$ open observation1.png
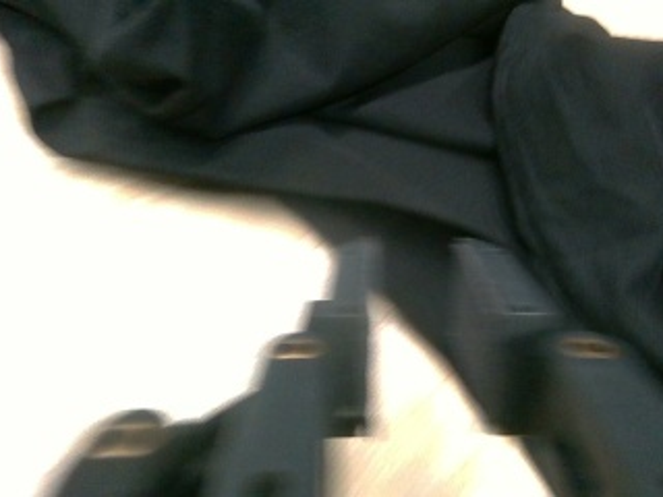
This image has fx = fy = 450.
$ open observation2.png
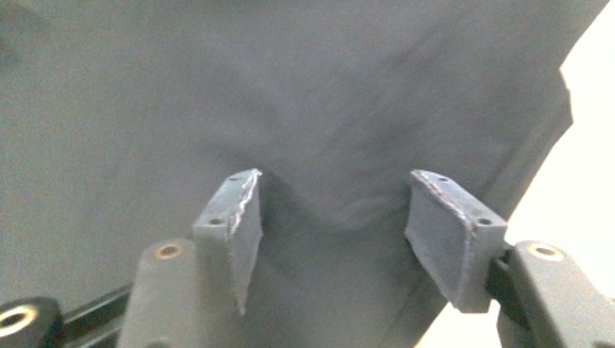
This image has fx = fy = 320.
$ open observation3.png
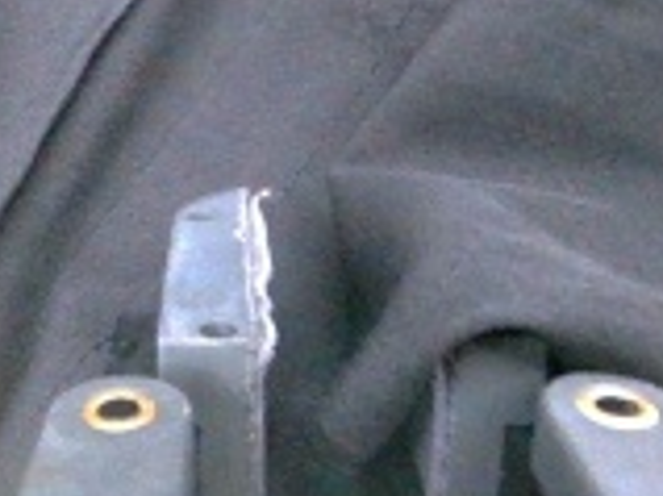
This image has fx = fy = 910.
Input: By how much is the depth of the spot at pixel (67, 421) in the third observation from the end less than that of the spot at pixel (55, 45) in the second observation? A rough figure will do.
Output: 7 centimetres
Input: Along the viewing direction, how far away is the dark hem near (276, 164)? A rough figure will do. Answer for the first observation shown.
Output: 18 centimetres
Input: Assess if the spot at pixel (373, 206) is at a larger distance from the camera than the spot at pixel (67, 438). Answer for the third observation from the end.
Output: Yes
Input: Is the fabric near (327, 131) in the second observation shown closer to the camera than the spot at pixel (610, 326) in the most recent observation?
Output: No
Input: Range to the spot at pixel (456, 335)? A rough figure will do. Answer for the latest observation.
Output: 9 centimetres
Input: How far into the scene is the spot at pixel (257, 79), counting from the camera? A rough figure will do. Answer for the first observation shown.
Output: 18 centimetres
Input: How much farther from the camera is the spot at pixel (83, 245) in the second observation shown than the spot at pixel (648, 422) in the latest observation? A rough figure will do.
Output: 8 centimetres
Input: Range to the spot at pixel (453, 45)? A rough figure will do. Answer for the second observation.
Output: 17 centimetres
